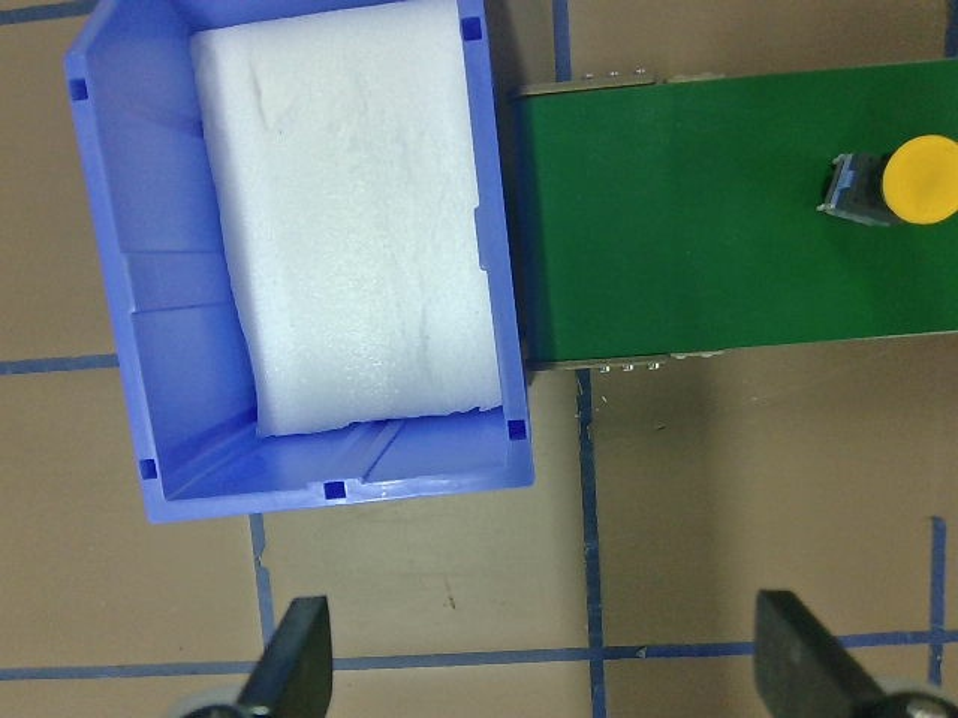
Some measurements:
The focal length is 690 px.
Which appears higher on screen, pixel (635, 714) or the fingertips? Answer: the fingertips
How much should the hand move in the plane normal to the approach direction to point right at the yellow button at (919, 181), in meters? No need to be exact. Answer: 0.19m right, then 0.12m up
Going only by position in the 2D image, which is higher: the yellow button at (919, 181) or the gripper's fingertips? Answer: the yellow button at (919, 181)
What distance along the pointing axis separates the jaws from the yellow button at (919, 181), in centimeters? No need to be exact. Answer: approx. 18cm
